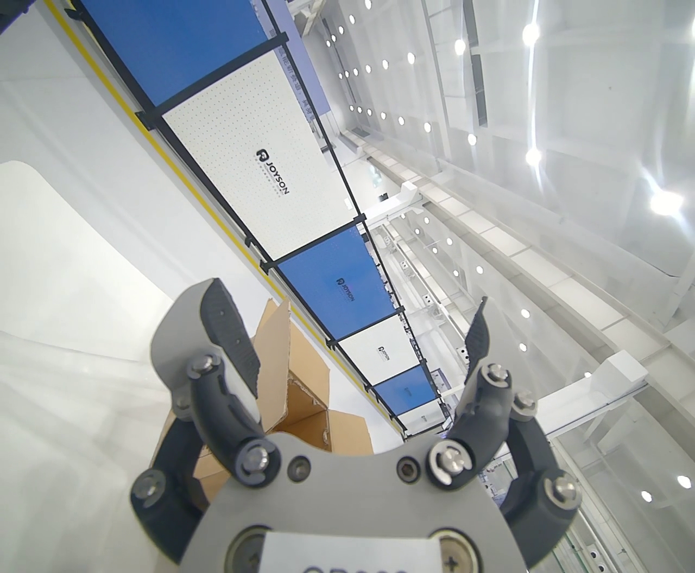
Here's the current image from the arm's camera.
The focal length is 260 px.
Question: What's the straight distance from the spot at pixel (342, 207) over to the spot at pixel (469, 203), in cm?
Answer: Approx. 637.3cm

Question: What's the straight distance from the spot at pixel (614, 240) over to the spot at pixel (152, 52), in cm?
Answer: Approx. 735.0cm

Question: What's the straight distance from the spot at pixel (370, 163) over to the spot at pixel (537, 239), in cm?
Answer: Approx. 551.6cm

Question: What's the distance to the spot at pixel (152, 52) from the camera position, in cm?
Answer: Approx. 162.4cm

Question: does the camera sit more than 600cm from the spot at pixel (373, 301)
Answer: No

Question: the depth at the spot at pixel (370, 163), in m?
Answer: Approx. 8.635m

